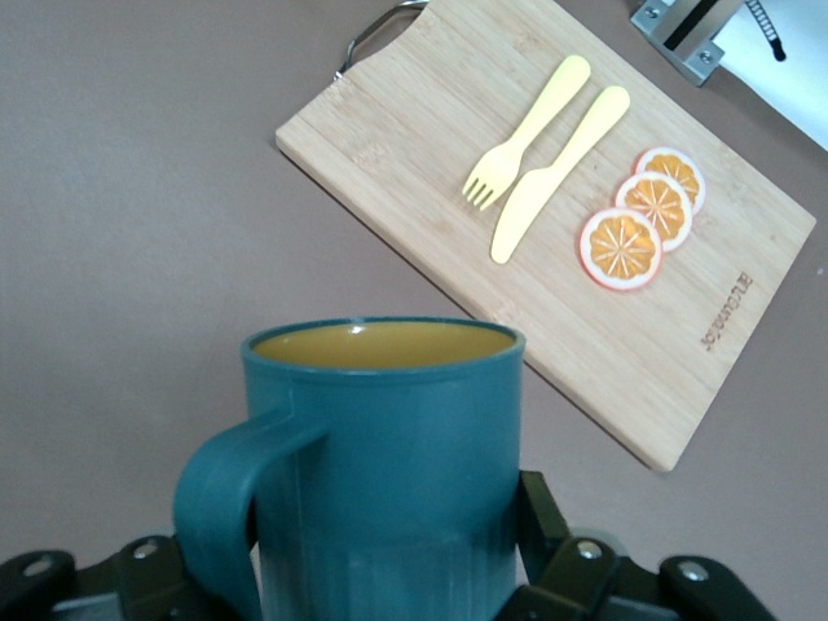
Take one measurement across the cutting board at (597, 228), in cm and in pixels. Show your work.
True size ≈ 32.1 cm
Edges: (385, 47), (740, 351)
Size in pixels = √((740 - 385)² + (351 - 47)²) = 467 px
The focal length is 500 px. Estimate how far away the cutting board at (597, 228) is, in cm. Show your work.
Distance from the camera = focal length × true size / size in pixels = 500 × 32.1 / 467 = 34.4 cm
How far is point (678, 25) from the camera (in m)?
0.390
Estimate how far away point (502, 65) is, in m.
0.361
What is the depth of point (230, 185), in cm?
31.9
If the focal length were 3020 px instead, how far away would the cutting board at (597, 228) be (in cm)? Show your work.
Distance from the camera = focal length × true size / size in pixels = 3020 × 32.1 / 467 = 207.6 cm
